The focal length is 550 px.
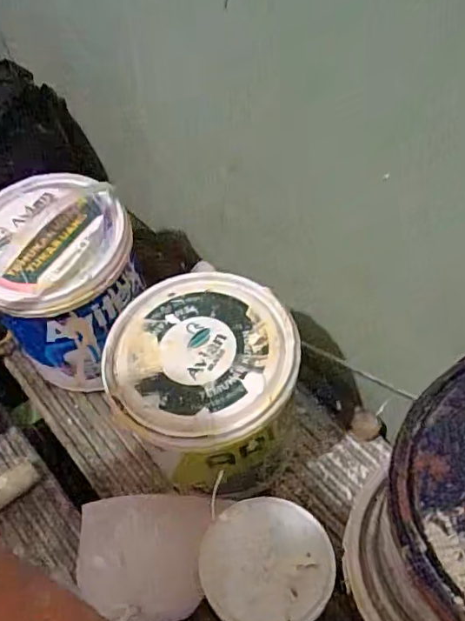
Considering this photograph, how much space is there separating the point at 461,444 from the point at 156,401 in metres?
0.277

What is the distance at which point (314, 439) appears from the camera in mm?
623

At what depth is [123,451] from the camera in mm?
653

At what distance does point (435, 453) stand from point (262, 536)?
0.222 metres

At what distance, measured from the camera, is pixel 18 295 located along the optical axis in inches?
21.31

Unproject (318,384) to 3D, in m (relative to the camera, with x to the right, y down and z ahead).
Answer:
(0.100, 0.087, 0.636)

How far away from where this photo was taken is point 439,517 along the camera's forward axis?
0.234 m

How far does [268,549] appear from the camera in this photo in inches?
16.50

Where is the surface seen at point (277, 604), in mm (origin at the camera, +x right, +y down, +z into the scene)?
(35, 223, 395)

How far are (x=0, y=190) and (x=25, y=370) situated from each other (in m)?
0.230

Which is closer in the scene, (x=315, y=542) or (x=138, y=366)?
(x=315, y=542)

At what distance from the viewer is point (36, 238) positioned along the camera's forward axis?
577 mm

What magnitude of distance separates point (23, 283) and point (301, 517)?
347 mm

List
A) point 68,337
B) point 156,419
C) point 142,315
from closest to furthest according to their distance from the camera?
point 156,419 < point 142,315 < point 68,337

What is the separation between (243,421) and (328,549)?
0.122 metres

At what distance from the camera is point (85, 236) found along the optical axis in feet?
1.897

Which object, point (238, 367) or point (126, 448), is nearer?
point (238, 367)

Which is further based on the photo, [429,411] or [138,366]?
[138,366]

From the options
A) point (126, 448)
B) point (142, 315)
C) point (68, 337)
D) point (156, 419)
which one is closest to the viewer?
point (156, 419)

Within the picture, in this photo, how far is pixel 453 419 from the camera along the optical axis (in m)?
0.257

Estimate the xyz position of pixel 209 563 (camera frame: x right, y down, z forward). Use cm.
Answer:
(-1.8, 20.0, 41.3)

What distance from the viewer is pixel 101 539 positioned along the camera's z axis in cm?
47.4

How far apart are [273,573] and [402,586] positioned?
0.323ft
